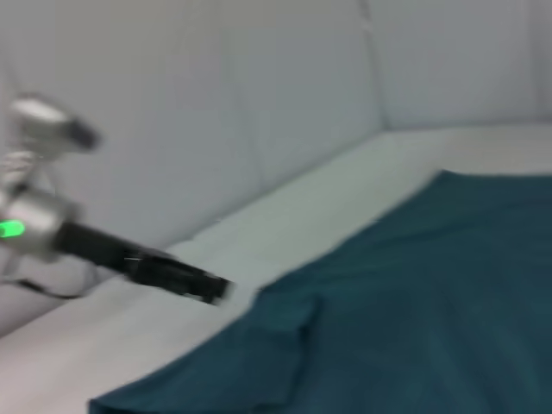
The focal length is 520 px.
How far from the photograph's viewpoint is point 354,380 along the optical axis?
0.452m

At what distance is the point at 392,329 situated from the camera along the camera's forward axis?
50.5cm

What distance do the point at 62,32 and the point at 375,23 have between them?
2.251ft

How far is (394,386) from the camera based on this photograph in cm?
42.9

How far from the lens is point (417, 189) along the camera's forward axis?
2.768ft

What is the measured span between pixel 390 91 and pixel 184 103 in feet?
1.767

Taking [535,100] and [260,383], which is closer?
[260,383]

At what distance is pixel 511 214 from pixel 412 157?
0.388 m

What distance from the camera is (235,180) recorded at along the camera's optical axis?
1002mm

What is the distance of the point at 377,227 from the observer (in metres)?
0.741

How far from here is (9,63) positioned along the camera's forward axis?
0.722 m

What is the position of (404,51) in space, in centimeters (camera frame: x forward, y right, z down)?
(114.4, 26.8, -34.2)

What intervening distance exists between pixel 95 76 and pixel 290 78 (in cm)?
39.1

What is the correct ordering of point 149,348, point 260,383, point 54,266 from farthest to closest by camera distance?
point 54,266, point 149,348, point 260,383

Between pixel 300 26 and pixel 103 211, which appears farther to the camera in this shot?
pixel 300 26

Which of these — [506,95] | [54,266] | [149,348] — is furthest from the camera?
[506,95]

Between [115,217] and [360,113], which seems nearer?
[115,217]

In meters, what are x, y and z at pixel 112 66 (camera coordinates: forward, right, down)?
(0.812, -0.260, -0.218)

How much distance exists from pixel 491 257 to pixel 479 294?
7.2 cm

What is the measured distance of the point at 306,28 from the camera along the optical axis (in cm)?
105.0

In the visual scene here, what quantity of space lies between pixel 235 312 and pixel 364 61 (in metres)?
0.743

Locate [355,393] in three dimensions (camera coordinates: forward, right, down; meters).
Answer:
(0.436, 0.062, 0.154)

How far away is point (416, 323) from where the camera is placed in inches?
19.71
